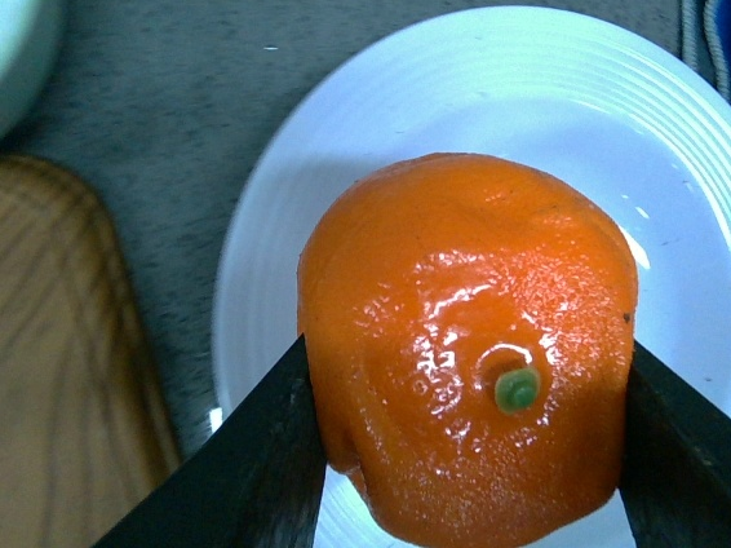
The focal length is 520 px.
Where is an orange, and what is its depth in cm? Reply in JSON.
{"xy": [463, 277], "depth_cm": 7.9}
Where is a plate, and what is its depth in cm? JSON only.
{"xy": [558, 92], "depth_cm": 18.6}
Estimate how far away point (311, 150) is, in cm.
15.8
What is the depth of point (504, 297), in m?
0.08
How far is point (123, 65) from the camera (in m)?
0.18
